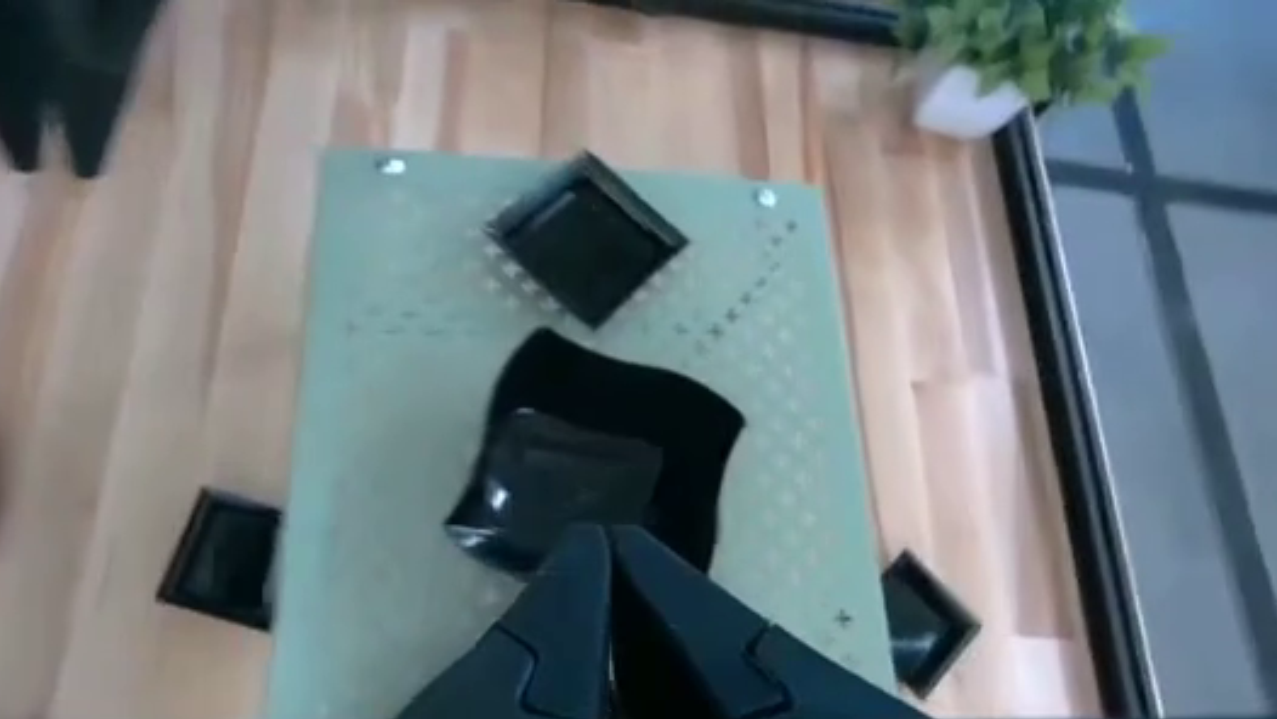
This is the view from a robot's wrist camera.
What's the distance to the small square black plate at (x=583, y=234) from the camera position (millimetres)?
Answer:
332 millimetres.
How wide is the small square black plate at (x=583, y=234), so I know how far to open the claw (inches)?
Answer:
2.3 inches.
